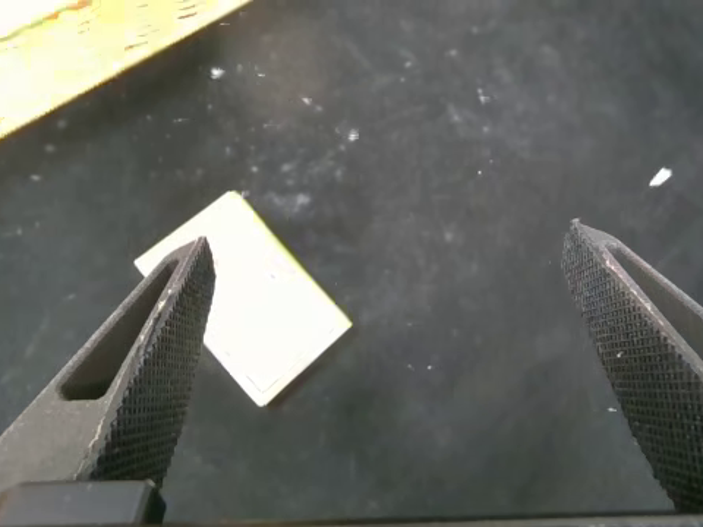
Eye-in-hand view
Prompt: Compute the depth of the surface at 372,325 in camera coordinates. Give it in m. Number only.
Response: 0.268

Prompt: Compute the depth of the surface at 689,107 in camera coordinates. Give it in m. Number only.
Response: 0.367

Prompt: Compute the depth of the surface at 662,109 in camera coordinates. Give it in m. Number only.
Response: 0.360

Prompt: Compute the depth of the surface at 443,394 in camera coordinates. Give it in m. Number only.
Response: 0.267

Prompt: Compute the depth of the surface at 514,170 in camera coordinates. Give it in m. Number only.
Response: 0.316

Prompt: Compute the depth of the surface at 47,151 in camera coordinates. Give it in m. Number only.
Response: 0.250

